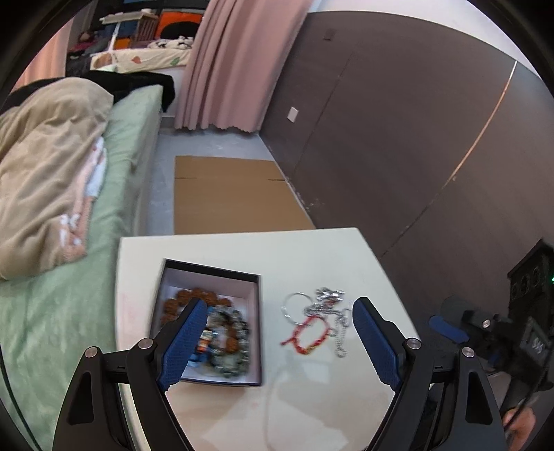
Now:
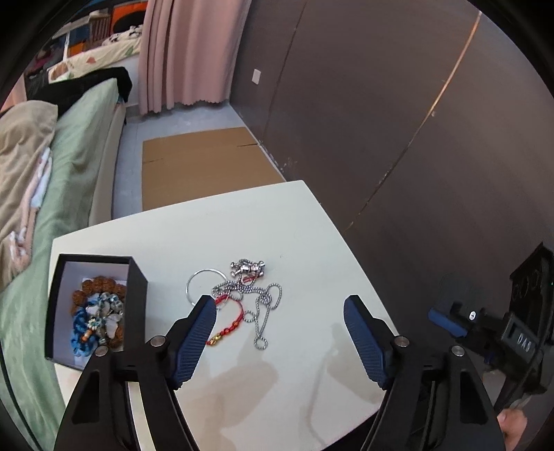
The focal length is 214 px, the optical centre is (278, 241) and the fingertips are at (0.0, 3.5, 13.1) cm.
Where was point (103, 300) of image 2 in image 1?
[218, 312]
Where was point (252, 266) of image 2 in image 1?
[332, 293]
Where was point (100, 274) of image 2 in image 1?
[198, 286]
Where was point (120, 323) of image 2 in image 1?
[234, 335]
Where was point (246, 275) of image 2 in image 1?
[328, 299]
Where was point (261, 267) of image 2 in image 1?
[340, 294]
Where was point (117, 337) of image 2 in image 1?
[229, 348]
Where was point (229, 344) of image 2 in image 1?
[320, 353]
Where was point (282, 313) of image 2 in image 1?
[353, 330]
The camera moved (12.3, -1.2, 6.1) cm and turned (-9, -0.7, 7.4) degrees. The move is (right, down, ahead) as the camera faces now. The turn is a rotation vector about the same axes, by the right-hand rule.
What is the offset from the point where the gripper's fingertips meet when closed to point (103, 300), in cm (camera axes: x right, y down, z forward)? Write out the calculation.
Same point in image 1: (218, 312)
Lens distortion: too large to triangulate
Depth ≈ 15.4 cm
Right of the camera ≈ -17.5 cm
Down from the camera ≈ 6.0 cm
From the fingertips = (right, down, depth) − fingertips = (-17.5, 6.0, 15.4) − (0.0, 3.5, 13.1) = (-17.5, 2.5, 2.3) cm
Would the fingertips close on that exact spot? no
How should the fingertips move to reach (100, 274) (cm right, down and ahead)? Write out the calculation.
Same point in image 1: (198, 286)
Lens distortion: too large to triangulate
Depth ≈ 17.7 cm
Right of the camera ≈ -20.2 cm
Down from the camera ≈ 3.8 cm
From the fingertips = (right, down, depth) − fingertips = (-20.2, 3.8, 17.7) − (0.0, 3.5, 13.1) = (-20.2, 0.3, 4.6) cm
Would the fingertips close on that exact spot? no
